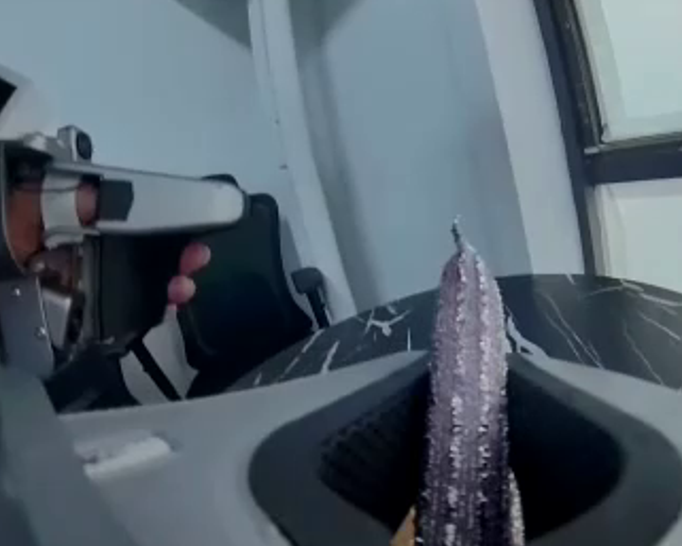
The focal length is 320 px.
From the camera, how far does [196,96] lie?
1262 millimetres

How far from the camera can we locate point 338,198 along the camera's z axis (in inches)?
51.80

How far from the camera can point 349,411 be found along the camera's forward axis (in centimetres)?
7.9

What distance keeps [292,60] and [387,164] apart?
1.501ft

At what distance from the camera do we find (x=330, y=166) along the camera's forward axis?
4.238 feet

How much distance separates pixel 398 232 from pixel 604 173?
64.8 cm

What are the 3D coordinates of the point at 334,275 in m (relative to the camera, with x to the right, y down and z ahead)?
(-0.021, 0.007, 1.123)

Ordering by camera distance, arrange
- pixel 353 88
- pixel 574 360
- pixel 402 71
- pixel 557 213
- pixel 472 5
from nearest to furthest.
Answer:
1. pixel 574 360
2. pixel 472 5
3. pixel 557 213
4. pixel 402 71
5. pixel 353 88

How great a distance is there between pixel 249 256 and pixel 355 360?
2.831ft

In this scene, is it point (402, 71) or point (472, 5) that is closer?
point (472, 5)

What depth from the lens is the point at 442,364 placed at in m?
0.10

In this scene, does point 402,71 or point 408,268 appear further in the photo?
point 408,268

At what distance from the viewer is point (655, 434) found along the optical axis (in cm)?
4.2

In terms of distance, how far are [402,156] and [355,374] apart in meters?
0.84

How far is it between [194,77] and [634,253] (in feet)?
5.75

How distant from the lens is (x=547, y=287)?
51.8 cm

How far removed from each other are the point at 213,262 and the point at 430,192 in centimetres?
88.8

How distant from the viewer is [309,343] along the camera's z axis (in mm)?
688

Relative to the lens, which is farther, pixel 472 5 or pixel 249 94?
pixel 249 94

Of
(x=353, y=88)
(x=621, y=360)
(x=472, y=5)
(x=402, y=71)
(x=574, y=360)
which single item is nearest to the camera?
(x=621, y=360)

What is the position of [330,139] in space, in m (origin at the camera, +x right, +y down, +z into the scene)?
(-0.065, -0.515, 1.227)

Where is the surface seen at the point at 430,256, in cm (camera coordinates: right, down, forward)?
(25.2, -4.4, 91.0)

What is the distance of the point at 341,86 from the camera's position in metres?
1.02
